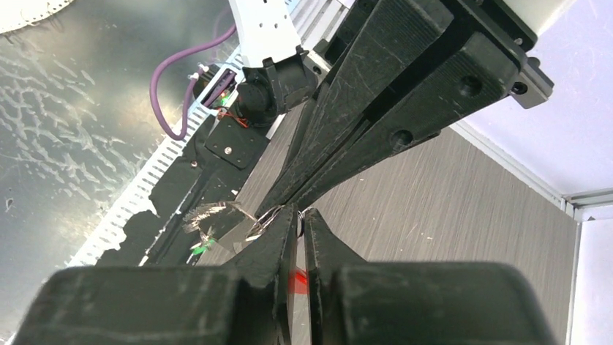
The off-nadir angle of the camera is 26 degrees.
